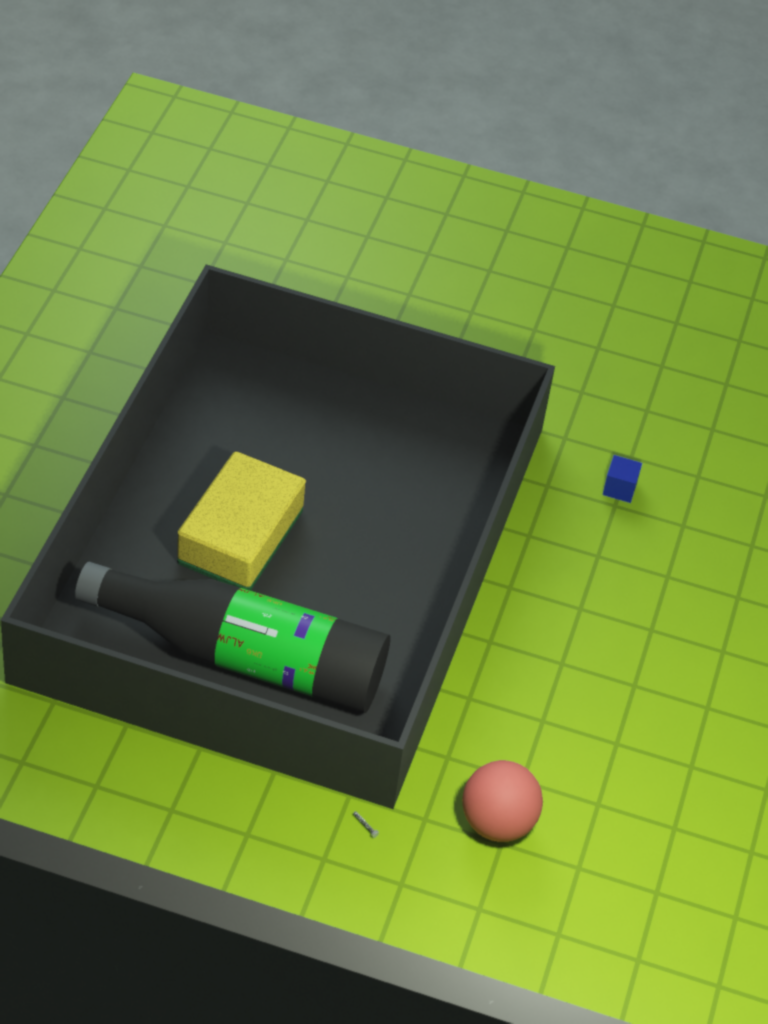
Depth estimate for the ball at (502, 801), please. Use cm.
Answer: 153 cm
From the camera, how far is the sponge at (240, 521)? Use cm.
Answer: 169 cm
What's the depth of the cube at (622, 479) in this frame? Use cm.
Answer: 178 cm
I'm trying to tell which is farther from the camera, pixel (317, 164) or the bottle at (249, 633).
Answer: pixel (317, 164)
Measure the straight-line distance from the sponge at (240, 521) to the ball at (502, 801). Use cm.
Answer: 31 cm
